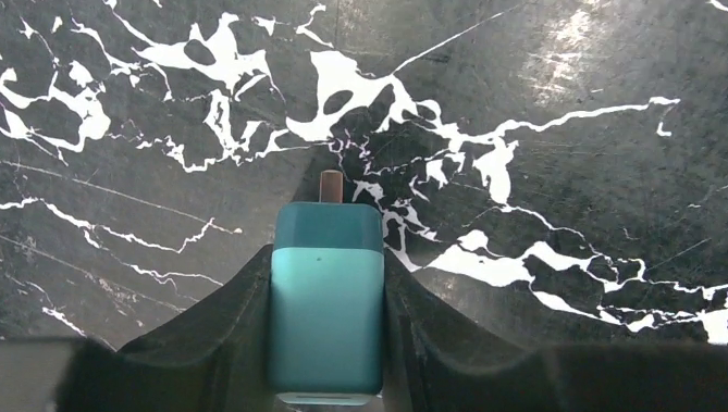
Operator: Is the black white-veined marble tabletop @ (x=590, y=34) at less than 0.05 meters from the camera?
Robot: no
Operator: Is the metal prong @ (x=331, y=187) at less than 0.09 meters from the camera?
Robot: no
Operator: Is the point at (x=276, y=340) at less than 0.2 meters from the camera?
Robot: yes
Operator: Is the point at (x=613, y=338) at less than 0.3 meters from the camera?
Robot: yes
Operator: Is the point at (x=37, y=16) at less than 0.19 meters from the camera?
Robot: yes
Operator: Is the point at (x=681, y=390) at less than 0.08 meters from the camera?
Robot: yes
